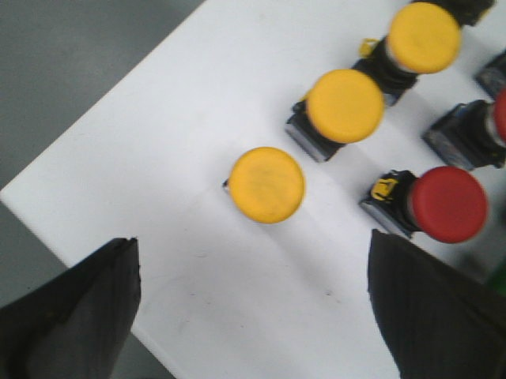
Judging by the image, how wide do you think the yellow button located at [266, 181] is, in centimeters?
~3.7cm
